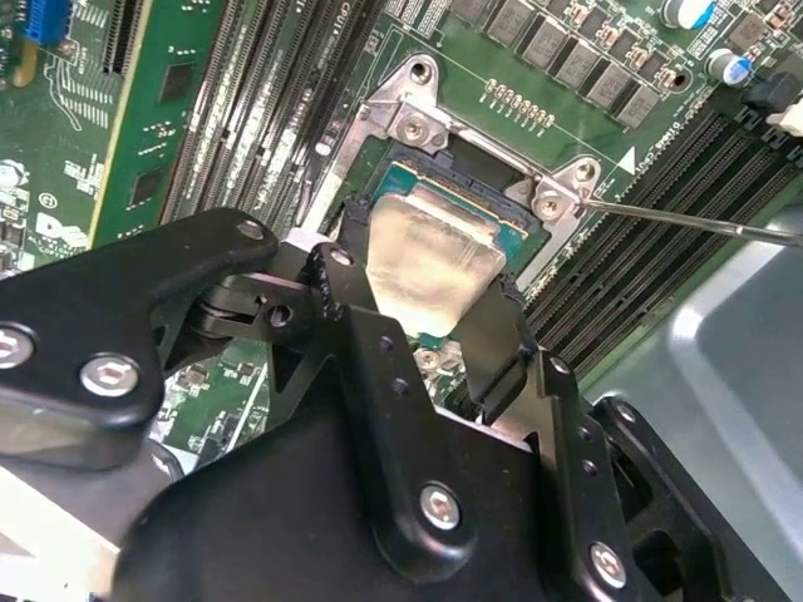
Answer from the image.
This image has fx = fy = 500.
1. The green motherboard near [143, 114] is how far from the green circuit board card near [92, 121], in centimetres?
4.0
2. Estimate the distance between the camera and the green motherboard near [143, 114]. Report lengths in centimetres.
11.1
